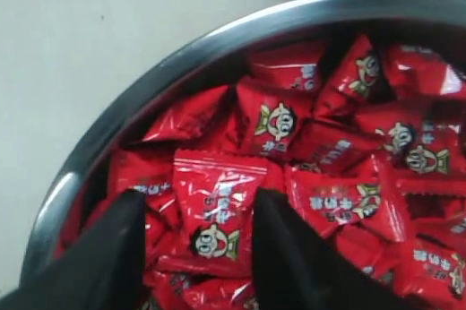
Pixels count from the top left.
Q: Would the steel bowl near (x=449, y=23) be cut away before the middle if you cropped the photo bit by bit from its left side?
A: No.
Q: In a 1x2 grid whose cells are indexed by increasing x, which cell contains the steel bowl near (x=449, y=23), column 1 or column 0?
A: Column 1.
